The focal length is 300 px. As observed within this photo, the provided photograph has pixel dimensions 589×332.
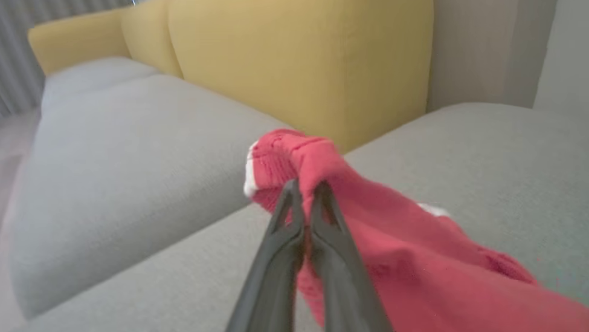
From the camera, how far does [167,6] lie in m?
1.319

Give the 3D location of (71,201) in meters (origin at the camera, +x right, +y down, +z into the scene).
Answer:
(-0.371, 0.058, 0.495)

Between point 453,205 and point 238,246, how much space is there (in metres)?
0.235

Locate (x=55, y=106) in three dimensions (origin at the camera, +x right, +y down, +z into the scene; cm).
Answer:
(-94.6, -23.7, 116.7)

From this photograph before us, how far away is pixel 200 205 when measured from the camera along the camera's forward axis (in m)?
0.507

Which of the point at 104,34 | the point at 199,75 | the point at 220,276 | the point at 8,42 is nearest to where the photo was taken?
the point at 220,276

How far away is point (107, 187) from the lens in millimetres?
511

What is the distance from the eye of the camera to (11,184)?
56.52 inches

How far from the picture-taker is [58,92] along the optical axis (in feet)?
4.656

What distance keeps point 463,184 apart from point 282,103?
498 mm

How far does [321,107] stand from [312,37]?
0.461 ft

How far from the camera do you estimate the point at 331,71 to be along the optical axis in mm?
570

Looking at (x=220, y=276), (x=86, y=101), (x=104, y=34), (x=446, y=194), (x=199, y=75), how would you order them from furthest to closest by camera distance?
1. (x=104, y=34)
2. (x=199, y=75)
3. (x=86, y=101)
4. (x=446, y=194)
5. (x=220, y=276)

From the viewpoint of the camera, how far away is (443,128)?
0.486m

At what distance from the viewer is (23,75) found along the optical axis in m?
2.699

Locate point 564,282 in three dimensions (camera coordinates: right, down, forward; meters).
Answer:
(0.214, 0.093, 0.219)

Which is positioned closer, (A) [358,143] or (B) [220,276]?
(B) [220,276]

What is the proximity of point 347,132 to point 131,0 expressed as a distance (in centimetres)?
332.6

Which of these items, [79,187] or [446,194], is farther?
[79,187]

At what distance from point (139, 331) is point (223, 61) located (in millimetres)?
848

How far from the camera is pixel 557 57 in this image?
68.2 centimetres

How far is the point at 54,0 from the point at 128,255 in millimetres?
3354

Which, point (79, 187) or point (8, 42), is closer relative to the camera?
point (79, 187)
